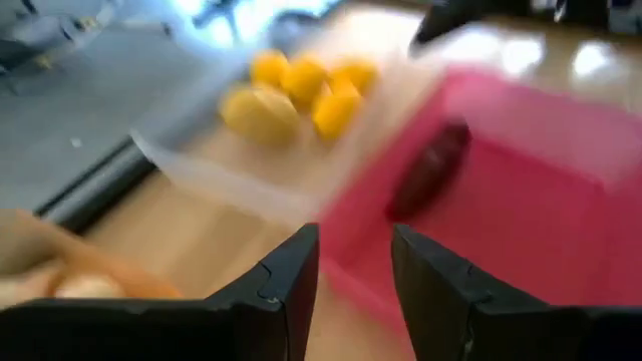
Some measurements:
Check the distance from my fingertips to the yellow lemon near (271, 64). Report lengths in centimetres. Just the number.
33.7
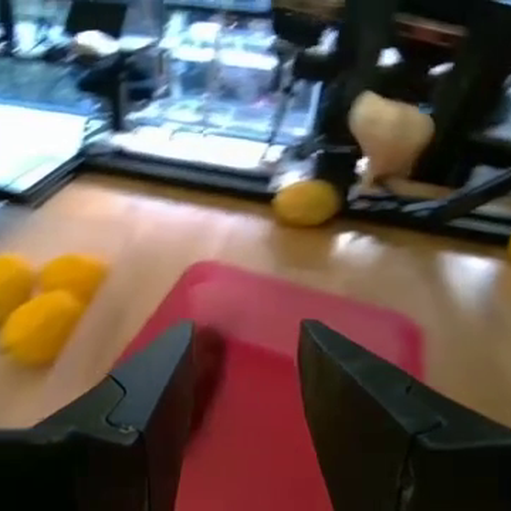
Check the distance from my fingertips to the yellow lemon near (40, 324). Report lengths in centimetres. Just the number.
28.3
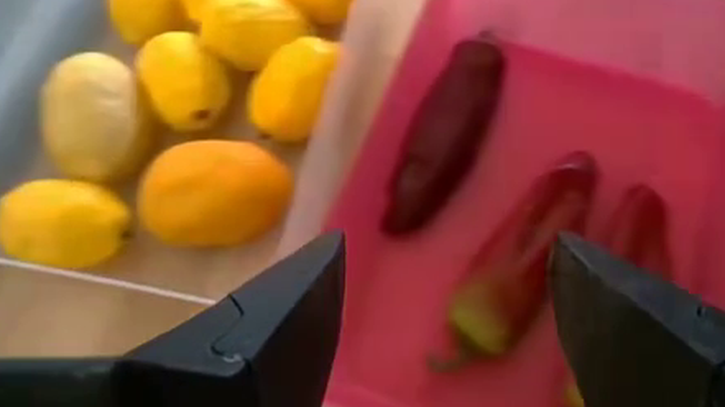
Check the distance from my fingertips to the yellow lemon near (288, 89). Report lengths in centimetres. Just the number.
21.1
